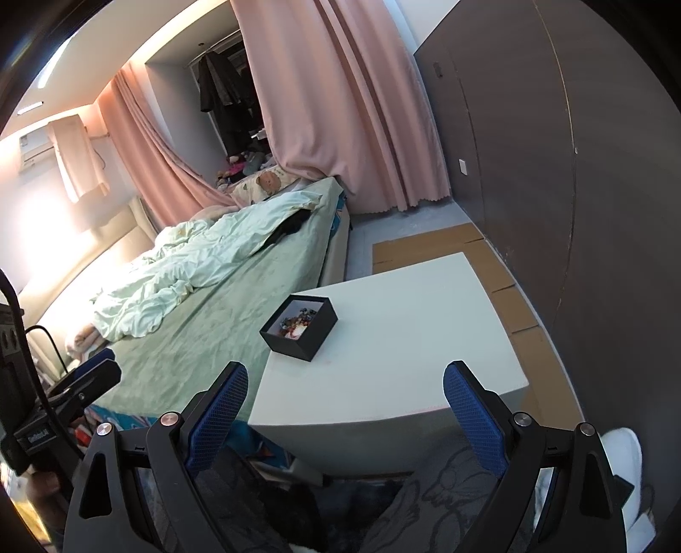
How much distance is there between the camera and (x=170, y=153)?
1.622 metres

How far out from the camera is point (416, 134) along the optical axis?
149.1 centimetres

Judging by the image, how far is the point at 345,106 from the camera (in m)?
1.398

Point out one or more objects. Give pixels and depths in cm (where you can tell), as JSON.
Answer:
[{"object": "box", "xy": [299, 328]}, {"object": "bed", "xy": [204, 323], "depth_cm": 71.1}]

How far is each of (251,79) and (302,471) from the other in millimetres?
3010

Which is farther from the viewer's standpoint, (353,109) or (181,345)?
(353,109)

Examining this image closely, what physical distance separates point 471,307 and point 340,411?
0.921 ft

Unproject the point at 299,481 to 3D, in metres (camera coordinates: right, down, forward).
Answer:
(-0.111, 0.468, 0.522)

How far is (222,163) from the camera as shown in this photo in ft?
7.720

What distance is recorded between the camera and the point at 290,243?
972 millimetres

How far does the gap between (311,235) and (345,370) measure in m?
0.690

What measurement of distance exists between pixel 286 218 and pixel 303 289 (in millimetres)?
412

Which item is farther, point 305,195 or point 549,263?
point 305,195

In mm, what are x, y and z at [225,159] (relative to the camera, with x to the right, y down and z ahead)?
(-1310, -1471, 2415)

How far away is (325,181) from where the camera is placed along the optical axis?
1653 mm

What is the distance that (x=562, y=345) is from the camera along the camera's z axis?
632 mm

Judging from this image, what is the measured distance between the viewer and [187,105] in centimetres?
179.1

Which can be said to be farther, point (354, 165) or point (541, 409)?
point (354, 165)
